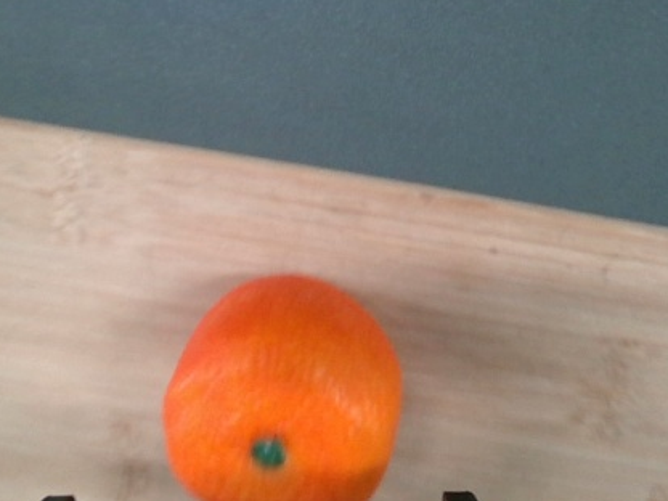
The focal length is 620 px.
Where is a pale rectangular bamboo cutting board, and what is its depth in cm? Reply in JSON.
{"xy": [16, 275], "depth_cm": 20.6}
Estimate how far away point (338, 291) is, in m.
0.191
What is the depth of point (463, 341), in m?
0.202
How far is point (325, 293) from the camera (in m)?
0.182
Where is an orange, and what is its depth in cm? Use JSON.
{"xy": [285, 387], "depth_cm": 15.4}
